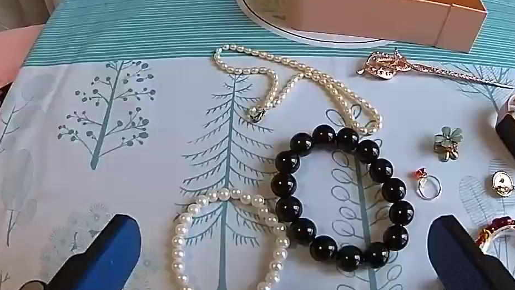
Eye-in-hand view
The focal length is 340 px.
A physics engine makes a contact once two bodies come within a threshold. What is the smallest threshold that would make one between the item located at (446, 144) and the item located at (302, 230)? ~4 cm
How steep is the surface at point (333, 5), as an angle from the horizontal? ~89 deg
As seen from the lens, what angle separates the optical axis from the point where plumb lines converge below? ~31 deg
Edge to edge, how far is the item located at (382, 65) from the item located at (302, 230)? ~6 cm
